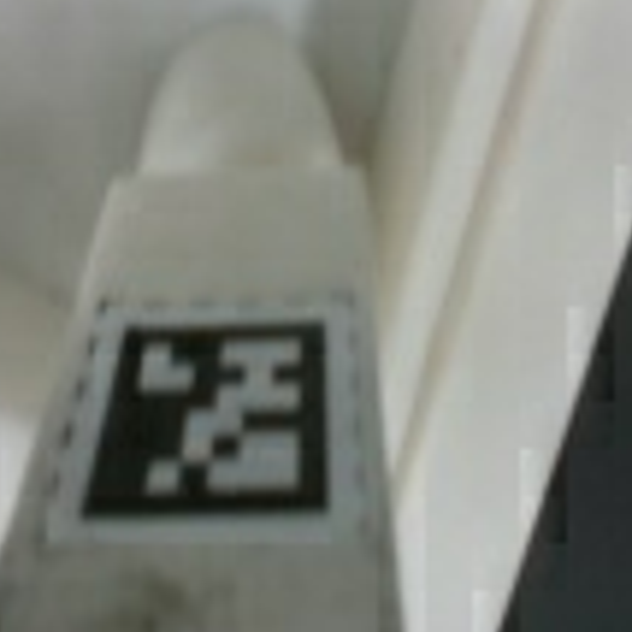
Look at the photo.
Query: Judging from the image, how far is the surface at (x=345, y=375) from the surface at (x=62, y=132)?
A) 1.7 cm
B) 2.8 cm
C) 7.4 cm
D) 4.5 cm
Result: C
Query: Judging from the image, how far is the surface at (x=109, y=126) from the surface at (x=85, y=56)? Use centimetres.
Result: 0.7 cm
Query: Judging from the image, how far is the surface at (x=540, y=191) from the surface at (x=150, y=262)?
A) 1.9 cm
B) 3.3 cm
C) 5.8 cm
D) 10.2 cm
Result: C
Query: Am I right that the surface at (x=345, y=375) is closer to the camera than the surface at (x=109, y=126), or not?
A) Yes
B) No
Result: A
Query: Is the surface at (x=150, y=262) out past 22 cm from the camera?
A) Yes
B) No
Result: B
